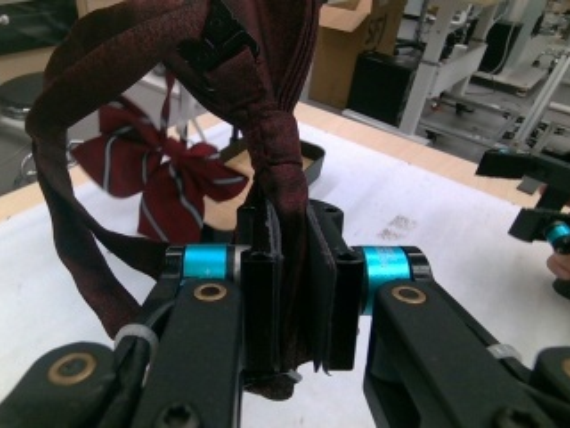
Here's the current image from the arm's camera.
Distance (the surface at (x=382, y=79), the surface at (x=407, y=100)):
171mm
Distance (the surface at (x=293, y=261), the surface at (x=50, y=378)):
58mm
Distance (the surface at (x=268, y=236), the surface at (x=542, y=111)):
2134mm
the surface at (x=268, y=236) or the surface at (x=542, y=111) farther away:
The surface at (x=542, y=111)
closer to viewer the surface at (x=382, y=79) vs the surface at (x=20, y=102):
The surface at (x=20, y=102)
front-most of the surface at (x=293, y=261), the surface at (x=407, y=100):
The surface at (x=293, y=261)
